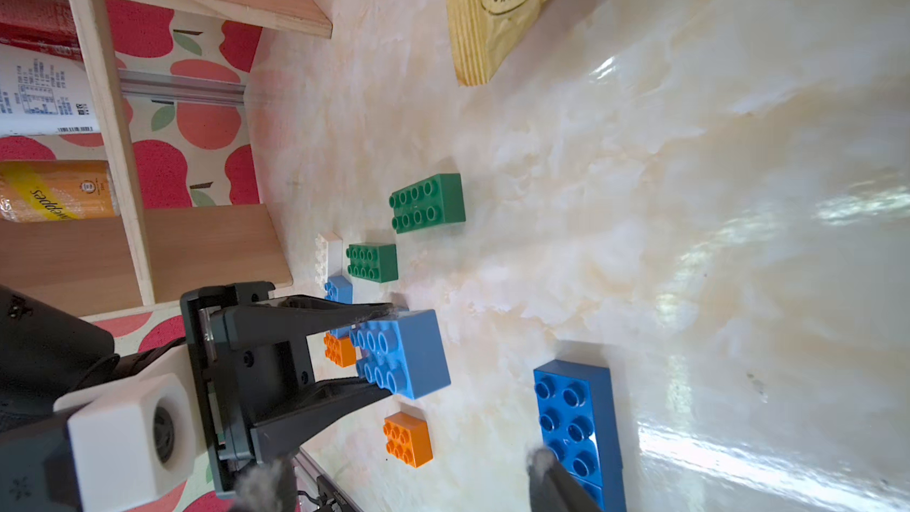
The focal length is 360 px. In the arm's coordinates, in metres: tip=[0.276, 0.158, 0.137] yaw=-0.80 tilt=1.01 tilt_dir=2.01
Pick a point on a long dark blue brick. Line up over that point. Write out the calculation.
Long dark blue brick: pixel (574, 426)
Going straight down, the gripper lands at: (646, 358)
Offset right in the image ≈ -0.018 m
Offset up in the image ≈ -0.033 m
Image right, in the arm's axes = (cos(yaw), sin(yaw)) = (cos(-0.80), sin(-0.80)) = (0.697, -0.717)
Image up, in the arm's axes = (-sin(yaw), cos(yaw)) = (0.717, 0.697)
Move = offset right × image right + offset up × image up = -0.018 × (0.697, -0.717) + (-0.033) × (0.717, 0.697) = (-0.036, -0.010) m
Goal = tip + move = (0.276, 0.158) + (-0.036, -0.010) = (0.240, 0.148) m
Distance to move = √((-0.036)² + (-0.010)²) = 0.037 m
Lined up to begin with (within 0.02 m)? 0.037 ≥ 0.02, so no
